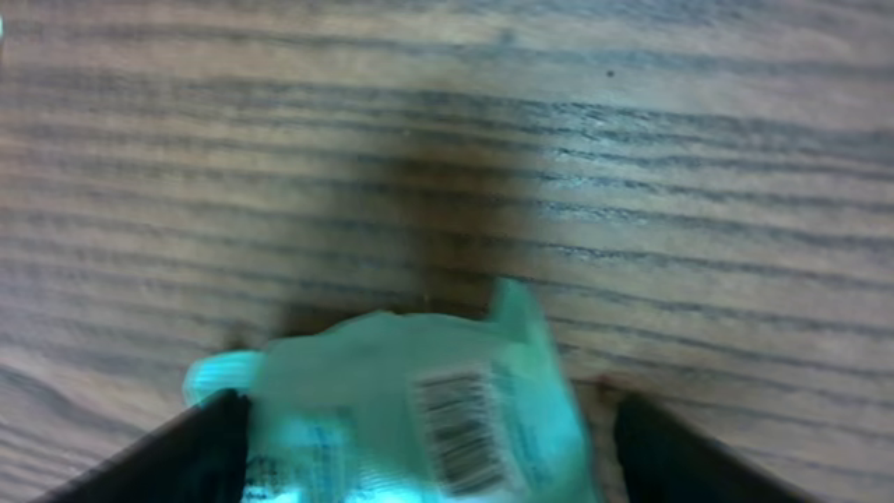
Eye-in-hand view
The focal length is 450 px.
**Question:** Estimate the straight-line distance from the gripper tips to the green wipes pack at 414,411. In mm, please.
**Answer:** I estimate 13 mm.

